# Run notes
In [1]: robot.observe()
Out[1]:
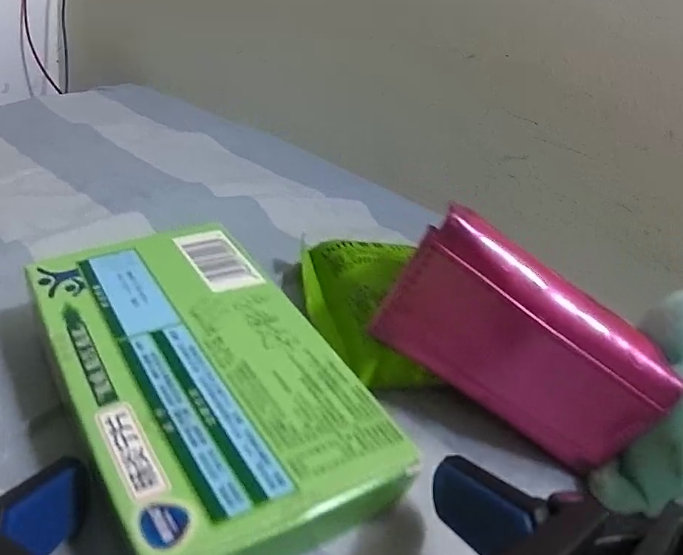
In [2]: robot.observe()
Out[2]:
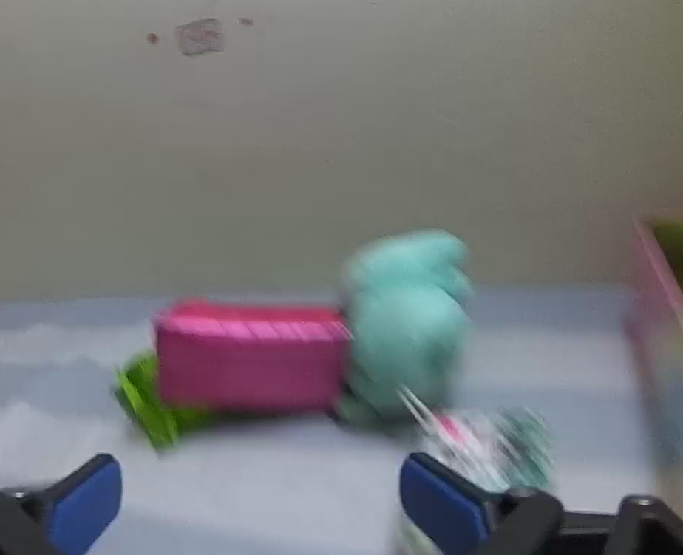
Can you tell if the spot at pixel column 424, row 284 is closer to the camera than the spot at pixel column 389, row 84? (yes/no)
Yes.

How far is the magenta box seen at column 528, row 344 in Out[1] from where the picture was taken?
About 0.157 meters.

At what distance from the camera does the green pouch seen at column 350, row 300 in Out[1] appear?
Roughly 0.206 meters.

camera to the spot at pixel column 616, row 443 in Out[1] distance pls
0.162 meters, roughly.

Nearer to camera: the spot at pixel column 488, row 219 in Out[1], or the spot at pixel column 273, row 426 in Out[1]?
The nearer one is the spot at pixel column 273, row 426 in Out[1].

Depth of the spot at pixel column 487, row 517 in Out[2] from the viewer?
It's about 0.090 meters away.

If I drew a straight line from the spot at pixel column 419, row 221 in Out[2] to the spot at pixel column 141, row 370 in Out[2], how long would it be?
0.211 meters

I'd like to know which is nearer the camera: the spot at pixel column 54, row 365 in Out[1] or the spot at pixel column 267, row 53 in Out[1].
The spot at pixel column 54, row 365 in Out[1] is closer to the camera.

